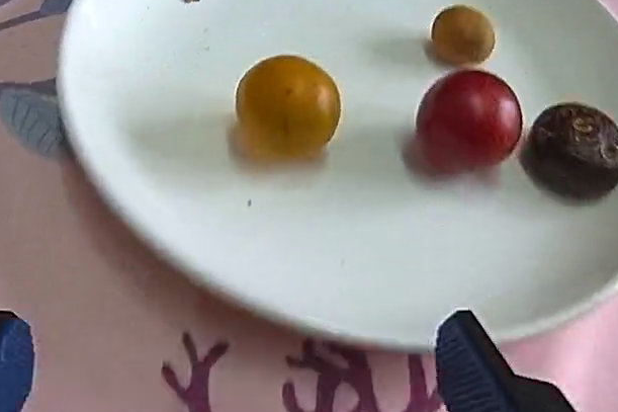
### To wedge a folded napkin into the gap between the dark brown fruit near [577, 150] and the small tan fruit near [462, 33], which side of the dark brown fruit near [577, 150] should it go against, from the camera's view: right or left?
left

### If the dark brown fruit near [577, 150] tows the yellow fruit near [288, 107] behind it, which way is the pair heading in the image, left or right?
right

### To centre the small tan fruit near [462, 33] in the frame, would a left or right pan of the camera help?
right

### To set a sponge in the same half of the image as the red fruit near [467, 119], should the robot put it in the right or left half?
right

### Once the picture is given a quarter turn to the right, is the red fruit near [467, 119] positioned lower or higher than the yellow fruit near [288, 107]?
lower

